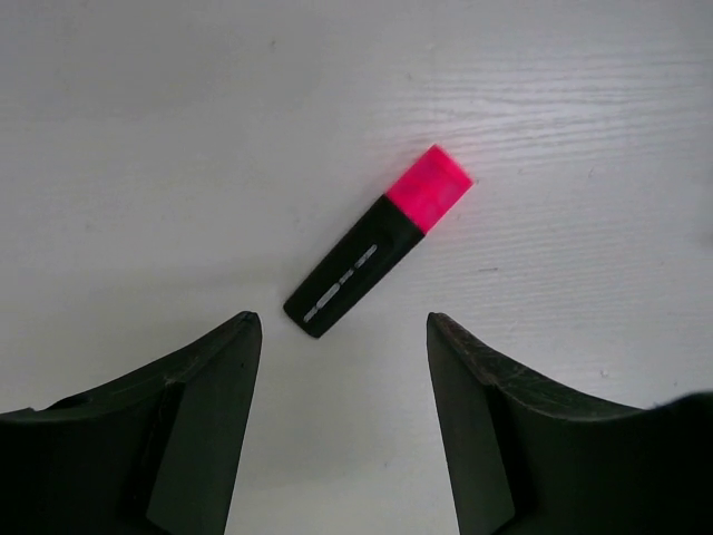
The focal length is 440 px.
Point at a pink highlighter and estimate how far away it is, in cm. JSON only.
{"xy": [402, 216], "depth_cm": 19.4}
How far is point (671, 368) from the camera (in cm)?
22.0
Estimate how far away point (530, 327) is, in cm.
21.7
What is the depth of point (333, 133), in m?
0.20
